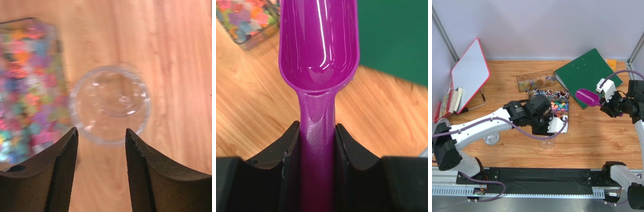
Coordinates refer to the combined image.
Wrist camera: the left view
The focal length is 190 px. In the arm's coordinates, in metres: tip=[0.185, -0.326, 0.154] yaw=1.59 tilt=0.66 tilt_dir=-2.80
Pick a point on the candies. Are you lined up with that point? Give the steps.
Candies: at (13, 88)
Spot straight below the gripper: (125, 95)
Gap right in the image ≈ -0.182 m
Gap up in the image ≈ 0.004 m
Image right, in the arm's axes = (cos(yaw), sin(yaw)) = (cos(1.59), sin(1.59)) = (-0.019, 1.000)
Image up, in the arm's axes = (-sin(yaw), cos(yaw)) = (-1.000, -0.019)
Move = gap right * image right + gap up * image up = -0.182 * (-0.019, 1.000) + 0.004 * (-1.000, -0.019) = (-0.001, -0.182) m
Target = tip + move = (0.185, -0.326) + (-0.001, -0.182) = (0.184, -0.508) m
Length of the move = sqrt((-0.001)^2 + (-0.182)^2) = 0.182 m
Lined up (within 0.02 m)? 0.182 >= 0.02, so no
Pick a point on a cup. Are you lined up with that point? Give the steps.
Cup: at (110, 103)
Spot straight below the gripper: (125, 95)
Gap right in the image ≈ -0.022 m
Gap up in the image ≈ -0.015 m
Image right, in the arm's axes = (cos(yaw), sin(yaw)) = (cos(1.59), sin(1.59)) = (-0.019, 1.000)
Image up, in the arm's axes = (-sin(yaw), cos(yaw)) = (-1.000, -0.019)
Move = gap right * image right + gap up * image up = -0.022 * (-0.019, 1.000) + (-0.015) * (-1.000, -0.019) = (0.015, -0.022) m
Target = tip + move = (0.185, -0.326) + (0.015, -0.022) = (0.200, -0.348) m
Length of the move = sqrt(0.015^2 + (-0.022)^2) = 0.027 m
Lined up (within 0.02 m)? 0.027 >= 0.02, so no
